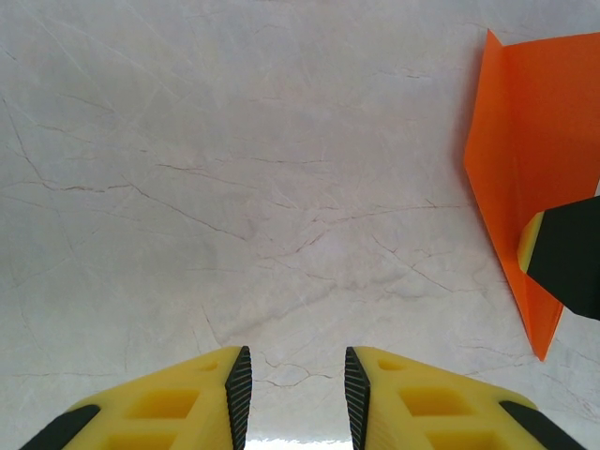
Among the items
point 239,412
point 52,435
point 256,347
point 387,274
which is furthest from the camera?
point 387,274

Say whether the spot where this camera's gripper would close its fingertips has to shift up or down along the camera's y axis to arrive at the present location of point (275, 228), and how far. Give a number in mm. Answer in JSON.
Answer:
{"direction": "up", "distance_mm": 34}

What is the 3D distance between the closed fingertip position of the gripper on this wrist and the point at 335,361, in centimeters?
10.8

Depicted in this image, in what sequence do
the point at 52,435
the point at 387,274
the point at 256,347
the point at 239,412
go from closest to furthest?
the point at 52,435 → the point at 239,412 → the point at 256,347 → the point at 387,274

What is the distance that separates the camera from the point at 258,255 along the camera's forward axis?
0.186 m

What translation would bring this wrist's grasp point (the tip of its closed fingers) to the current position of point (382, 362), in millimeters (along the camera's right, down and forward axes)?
(18, -6, -14)

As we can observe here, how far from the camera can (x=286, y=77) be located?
0.657 ft

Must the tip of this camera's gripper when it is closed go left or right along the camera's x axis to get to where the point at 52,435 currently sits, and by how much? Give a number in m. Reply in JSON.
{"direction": "left", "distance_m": 0.037}

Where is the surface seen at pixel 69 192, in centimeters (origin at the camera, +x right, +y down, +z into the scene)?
(-10.2, -1.5, 16.5)

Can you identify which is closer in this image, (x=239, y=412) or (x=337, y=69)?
(x=239, y=412)

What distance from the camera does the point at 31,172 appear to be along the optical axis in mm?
162

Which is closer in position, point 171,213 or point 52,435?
point 52,435

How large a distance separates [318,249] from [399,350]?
7.3cm

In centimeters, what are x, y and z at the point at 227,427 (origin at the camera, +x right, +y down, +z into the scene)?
(-1.2, 3.7, 6.7)

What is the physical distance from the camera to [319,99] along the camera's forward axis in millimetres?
204

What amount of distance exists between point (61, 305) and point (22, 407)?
0.043 meters

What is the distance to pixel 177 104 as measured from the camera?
0.182 m

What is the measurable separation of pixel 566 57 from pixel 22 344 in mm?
315

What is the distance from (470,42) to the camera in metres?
0.239

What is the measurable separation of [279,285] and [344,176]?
0.069m

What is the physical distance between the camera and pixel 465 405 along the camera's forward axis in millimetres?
62

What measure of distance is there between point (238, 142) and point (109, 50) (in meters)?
0.075

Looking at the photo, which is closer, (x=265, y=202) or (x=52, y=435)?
(x=52, y=435)

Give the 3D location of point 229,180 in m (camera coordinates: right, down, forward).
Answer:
(-0.033, -0.023, 0.186)

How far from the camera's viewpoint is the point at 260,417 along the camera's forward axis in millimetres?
179

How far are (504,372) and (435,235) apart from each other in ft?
0.311

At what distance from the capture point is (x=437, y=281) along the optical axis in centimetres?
21.4
